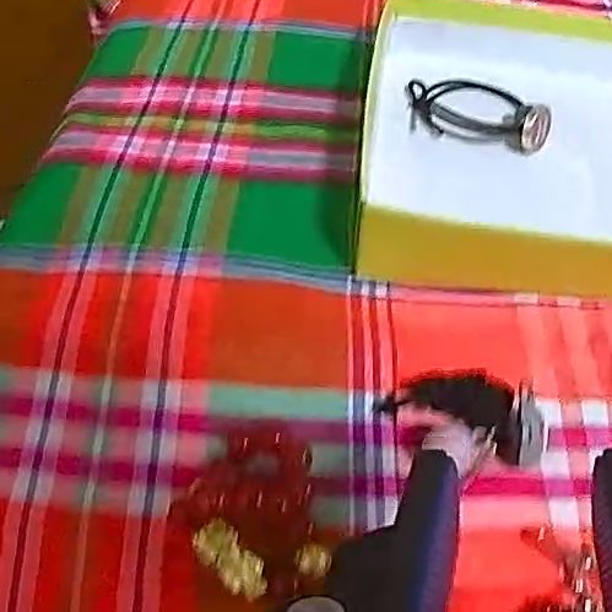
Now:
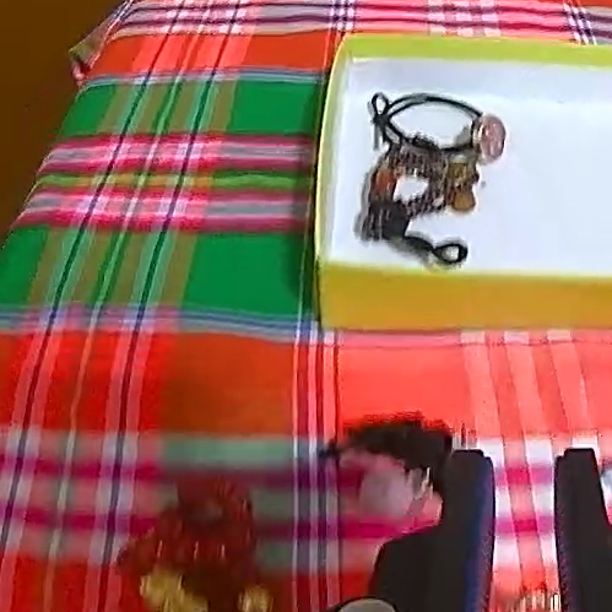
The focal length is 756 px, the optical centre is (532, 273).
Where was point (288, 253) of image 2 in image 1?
[334, 206]
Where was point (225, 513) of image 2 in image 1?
[281, 465]
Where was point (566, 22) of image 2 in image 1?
[599, 1]
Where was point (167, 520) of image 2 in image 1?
[217, 472]
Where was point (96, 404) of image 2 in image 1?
[134, 348]
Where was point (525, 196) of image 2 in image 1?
[571, 166]
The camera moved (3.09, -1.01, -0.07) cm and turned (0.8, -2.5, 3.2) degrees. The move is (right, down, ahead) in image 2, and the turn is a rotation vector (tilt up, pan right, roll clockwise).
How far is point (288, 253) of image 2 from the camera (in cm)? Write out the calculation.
In image 1: (334, 206)
Lens distortion: too large to triangulate
Depth ≈ 27.9 cm
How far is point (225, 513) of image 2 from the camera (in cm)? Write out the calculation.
In image 1: (281, 465)
Lens distortion: too large to triangulate
Depth ≈ 19.2 cm
